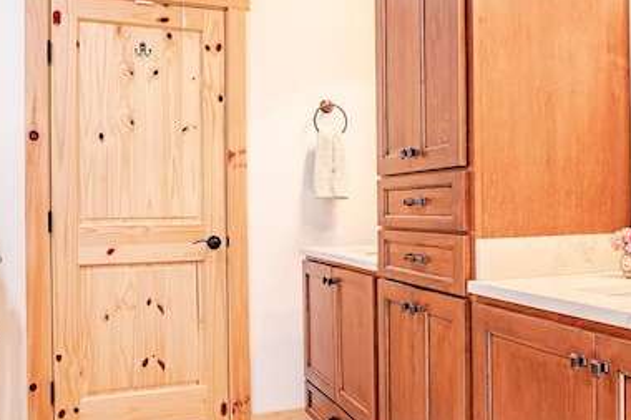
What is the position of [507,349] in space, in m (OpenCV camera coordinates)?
(0.49, 0.36, 1.52)

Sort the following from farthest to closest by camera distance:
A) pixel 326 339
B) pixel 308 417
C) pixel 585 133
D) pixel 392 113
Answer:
pixel 308 417 → pixel 326 339 → pixel 392 113 → pixel 585 133

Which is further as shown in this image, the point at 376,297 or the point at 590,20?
the point at 376,297

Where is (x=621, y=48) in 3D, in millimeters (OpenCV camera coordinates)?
(977, -516, 1856)

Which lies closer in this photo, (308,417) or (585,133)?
(585,133)

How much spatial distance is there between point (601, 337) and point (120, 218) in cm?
247

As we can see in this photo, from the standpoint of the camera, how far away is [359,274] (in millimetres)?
2427

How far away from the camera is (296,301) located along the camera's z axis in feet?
11.0

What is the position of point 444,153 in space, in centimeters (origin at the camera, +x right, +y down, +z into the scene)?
(38, -17, 179)

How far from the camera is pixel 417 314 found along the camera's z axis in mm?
1959

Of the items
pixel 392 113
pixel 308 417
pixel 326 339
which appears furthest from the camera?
pixel 308 417

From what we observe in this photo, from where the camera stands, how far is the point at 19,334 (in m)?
2.98

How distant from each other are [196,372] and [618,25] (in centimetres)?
249

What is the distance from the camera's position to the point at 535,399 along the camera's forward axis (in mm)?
1403

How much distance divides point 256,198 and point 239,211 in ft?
0.39

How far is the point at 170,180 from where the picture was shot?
3.19m

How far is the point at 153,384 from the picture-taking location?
3.16 m

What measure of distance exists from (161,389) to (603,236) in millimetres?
2264

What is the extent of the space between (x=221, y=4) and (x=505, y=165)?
2035 millimetres

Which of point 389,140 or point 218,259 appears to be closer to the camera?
point 389,140

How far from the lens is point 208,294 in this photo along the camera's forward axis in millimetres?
3225

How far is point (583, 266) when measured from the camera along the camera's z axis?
1.79 m

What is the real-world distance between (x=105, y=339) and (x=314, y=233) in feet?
3.74
